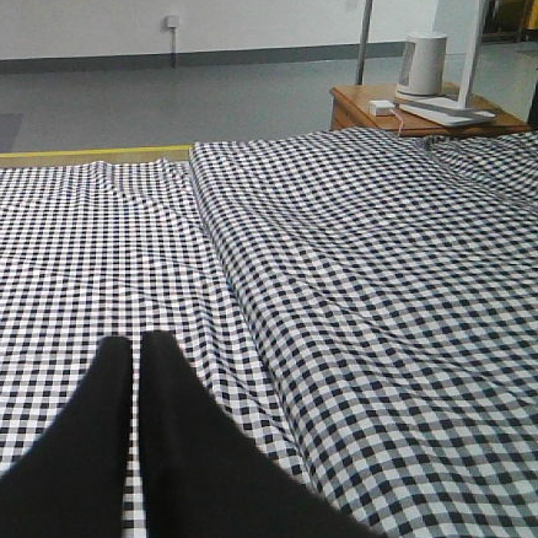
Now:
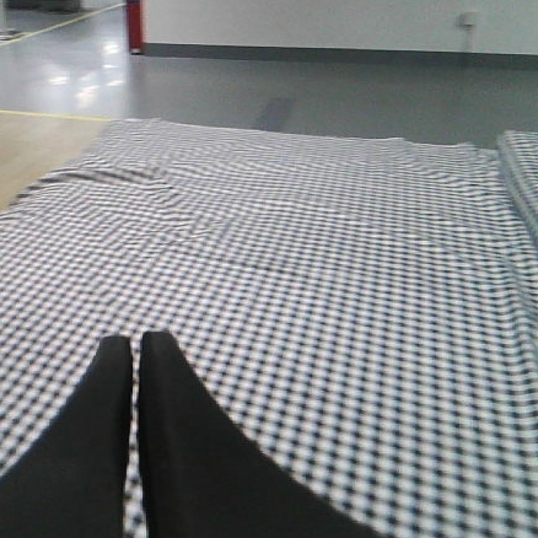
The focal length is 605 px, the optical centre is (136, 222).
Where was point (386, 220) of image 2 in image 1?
[84, 268]
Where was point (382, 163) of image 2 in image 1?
[83, 194]
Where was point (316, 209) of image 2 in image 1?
[8, 268]
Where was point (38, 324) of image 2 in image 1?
out of view
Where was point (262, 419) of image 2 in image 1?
out of view
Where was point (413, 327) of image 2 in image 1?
hidden
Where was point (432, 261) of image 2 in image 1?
[129, 313]
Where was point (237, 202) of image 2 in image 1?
out of view
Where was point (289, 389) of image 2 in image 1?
out of view
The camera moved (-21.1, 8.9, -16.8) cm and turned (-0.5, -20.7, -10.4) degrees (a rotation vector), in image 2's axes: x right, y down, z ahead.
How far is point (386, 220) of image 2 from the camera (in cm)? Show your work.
Same point in image 1: (84, 268)
Lens distortion: small
Corrected for the turn = (84, 268) rotated by (0.5, 20.7, 10.4) degrees = (298, 274)
Parallax in x = 298 - 386 = -88 px
Pixels from centre = 298 - 136 = 162 px
Depth = (focal length * move right - pixels from centre * move ahead) / parallax = (605 * (-21.1) - 162 * (-16.8)) / (-88) = (-12765.5 - (-2721.6)) / (-88) = -10043.9 / (-88) = 114.1 cm
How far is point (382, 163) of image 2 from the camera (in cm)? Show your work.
Same point in image 1: (83, 194)
Lens distortion: small
Corrected for the turn = (83, 194) rotated by (0.5, 20.7, 10.4) degrees = (312, 199)
Parallax in x = 312 - 382 = -70 px
Pixels from centre = 312 - 136 = 176 px
Depth = (focal length * move right - pixels from centre * move ahead) / parallax = (605 * (-21.1) - 176 * (-16.8)) / (-70) = (-12765.5 - (-2956.8)) / (-70) = -9808.7 / (-70) = 140.1 cm
